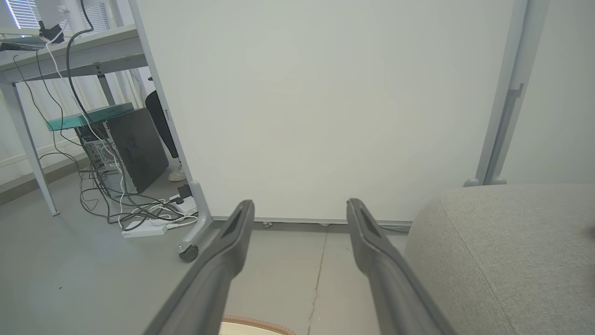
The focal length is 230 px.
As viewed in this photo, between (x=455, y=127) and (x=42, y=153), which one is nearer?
(x=455, y=127)

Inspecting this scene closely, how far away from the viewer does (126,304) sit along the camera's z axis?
62.2cm

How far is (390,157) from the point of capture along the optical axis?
65.1cm

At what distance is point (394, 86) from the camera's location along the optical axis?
22.47 inches

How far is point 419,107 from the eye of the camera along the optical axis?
1.904 ft

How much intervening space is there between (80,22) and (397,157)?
4.271 ft

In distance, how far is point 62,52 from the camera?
0.758 m

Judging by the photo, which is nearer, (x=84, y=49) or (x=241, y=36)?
(x=241, y=36)

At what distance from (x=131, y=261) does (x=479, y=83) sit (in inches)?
46.21

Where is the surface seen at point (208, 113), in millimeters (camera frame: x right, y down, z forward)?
(-263, -164, 690)

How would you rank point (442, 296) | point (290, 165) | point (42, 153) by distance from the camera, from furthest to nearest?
point (42, 153)
point (290, 165)
point (442, 296)

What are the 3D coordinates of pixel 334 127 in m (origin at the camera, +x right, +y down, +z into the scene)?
(0.110, -0.112, 0.643)

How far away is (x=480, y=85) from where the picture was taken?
1.751 ft

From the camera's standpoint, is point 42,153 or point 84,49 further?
point 42,153

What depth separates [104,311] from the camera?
0.607m

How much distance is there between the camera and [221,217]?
86.2 cm

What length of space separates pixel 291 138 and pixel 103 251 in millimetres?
844

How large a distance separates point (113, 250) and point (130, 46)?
738 mm

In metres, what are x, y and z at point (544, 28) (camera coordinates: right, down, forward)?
(0.543, -0.304, 0.456)

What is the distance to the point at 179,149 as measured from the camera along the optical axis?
761mm

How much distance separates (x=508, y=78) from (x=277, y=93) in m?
0.566

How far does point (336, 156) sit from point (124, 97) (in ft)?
7.047

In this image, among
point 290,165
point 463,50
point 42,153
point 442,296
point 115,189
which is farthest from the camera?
point 42,153
